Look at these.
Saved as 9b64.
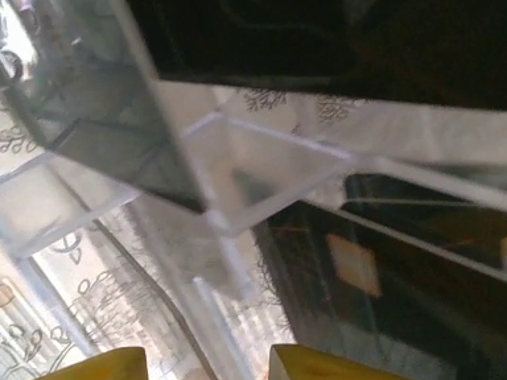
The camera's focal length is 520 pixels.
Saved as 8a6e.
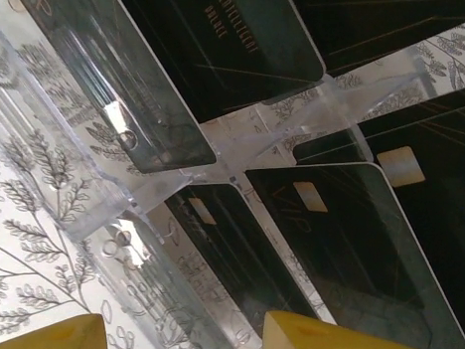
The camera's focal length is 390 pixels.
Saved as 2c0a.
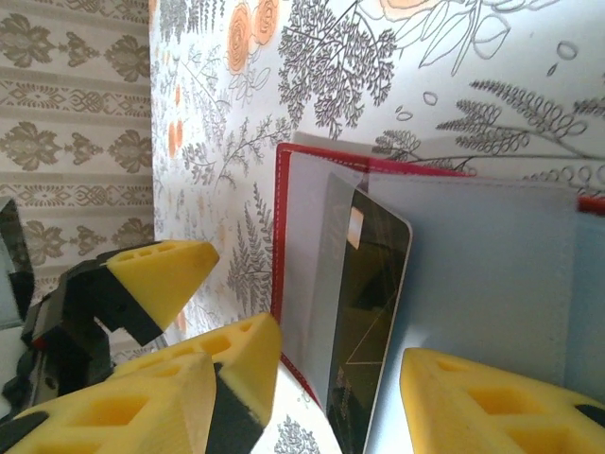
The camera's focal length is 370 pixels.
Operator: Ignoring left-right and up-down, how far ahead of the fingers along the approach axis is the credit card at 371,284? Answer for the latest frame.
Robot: around 0.028 m
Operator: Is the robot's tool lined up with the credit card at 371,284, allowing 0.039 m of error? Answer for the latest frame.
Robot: yes
